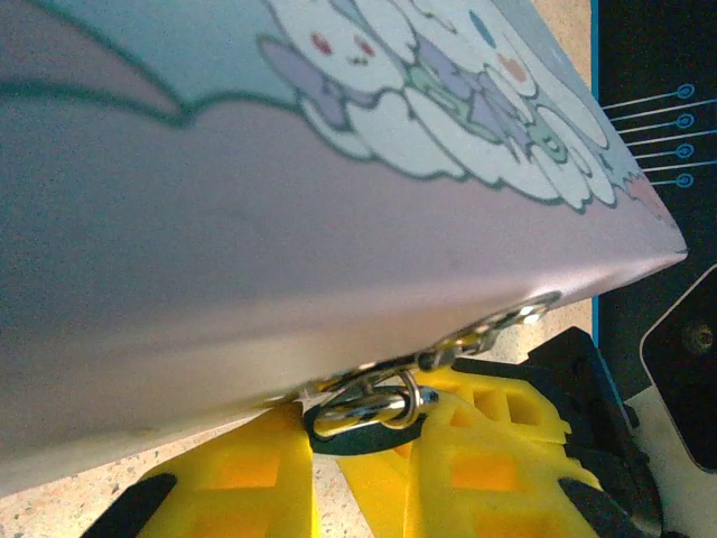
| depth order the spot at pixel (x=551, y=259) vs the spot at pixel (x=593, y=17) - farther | the spot at pixel (x=593, y=17) |
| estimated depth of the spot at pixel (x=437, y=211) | 5.5 cm |
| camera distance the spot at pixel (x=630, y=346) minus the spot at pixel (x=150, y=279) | 55.6 cm |
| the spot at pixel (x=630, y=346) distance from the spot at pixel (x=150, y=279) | 68.4 cm |
